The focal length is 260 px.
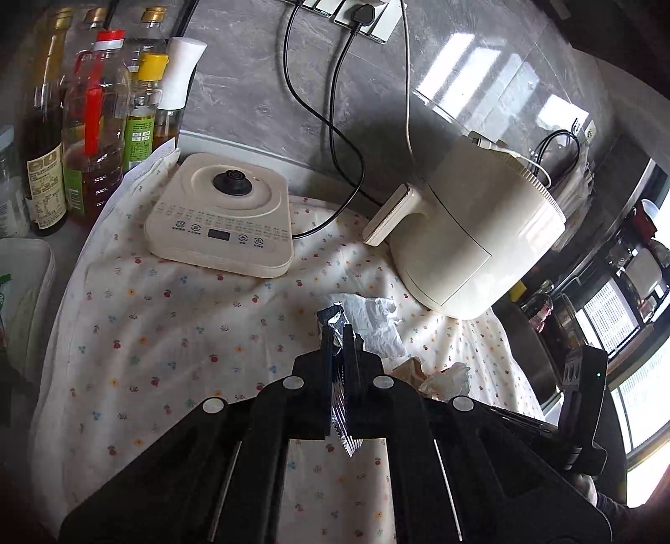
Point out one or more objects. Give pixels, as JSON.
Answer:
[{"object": "foil wrapper", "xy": [335, 322]}]

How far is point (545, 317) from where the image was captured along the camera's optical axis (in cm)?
50.0

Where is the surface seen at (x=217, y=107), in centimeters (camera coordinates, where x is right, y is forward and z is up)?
(-18.1, 31.2, 24.9)

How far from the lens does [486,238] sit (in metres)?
0.286

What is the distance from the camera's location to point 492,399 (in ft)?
0.998

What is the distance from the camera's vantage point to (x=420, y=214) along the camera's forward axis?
36.2 centimetres

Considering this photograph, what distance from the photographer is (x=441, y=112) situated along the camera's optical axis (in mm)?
377

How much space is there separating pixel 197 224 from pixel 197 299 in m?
0.085

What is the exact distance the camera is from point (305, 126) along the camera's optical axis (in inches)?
14.58

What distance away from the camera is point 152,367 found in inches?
6.05

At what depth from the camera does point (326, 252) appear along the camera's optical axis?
1.155 feet

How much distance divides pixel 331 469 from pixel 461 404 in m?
0.161

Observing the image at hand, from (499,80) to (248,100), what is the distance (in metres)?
0.466

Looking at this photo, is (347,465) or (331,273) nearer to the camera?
(347,465)

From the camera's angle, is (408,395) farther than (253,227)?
No

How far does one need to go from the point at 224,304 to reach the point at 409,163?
16.15 inches

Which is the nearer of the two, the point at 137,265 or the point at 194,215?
the point at 137,265

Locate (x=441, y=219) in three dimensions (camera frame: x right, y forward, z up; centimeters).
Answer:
(14.6, 32.8, 6.6)
